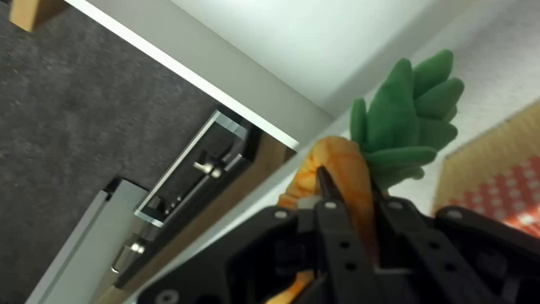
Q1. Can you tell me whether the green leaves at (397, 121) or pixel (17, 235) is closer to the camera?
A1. The green leaves at (397, 121) sits closer.

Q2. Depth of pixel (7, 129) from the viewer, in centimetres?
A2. The depth is 162.6 centimetres.

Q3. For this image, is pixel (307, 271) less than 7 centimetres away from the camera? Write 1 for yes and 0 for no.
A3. 0

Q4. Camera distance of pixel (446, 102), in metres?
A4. Close to 0.177 metres.

